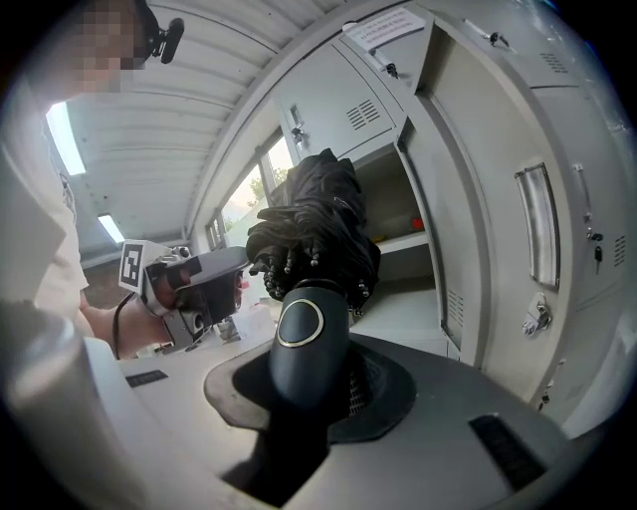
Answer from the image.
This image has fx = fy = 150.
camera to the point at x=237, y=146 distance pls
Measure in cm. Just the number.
138
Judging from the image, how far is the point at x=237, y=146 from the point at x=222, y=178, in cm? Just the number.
64
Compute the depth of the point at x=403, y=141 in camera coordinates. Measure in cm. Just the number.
23
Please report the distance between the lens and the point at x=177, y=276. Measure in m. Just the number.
0.14
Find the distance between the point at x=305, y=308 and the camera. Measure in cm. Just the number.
9
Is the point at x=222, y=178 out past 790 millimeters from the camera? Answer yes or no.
Yes
